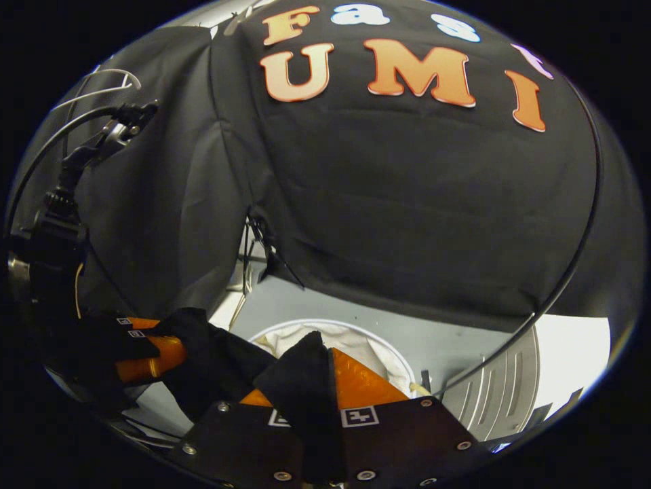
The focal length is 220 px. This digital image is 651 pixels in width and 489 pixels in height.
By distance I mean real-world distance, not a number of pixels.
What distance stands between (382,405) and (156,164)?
1074 mm

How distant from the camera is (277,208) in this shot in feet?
3.29

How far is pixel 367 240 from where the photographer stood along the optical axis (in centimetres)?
90.1

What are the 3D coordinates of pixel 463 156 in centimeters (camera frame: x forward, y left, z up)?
(58.7, -48.2, 34.9)

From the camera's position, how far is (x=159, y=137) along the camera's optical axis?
0.62 metres

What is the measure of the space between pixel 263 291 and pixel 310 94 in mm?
1091

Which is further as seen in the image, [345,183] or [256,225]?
[256,225]

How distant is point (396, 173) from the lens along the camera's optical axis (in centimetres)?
71.7

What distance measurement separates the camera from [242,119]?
787 mm

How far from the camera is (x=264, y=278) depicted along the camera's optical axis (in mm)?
1172

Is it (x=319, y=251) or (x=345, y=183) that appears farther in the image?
(x=319, y=251)

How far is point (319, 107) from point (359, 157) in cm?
27.8

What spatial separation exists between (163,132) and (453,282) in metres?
1.49

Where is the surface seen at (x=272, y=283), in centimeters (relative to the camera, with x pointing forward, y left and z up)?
(115.0, 28.9, -24.3)

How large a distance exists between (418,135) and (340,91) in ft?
1.10

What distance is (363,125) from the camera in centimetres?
65.9

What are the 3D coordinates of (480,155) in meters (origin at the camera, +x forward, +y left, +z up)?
(0.558, -0.546, 0.356)

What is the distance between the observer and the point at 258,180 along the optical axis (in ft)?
3.17

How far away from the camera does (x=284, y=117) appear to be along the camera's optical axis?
2.416 feet

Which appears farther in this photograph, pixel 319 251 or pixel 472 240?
pixel 319 251

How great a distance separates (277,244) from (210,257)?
0.35m
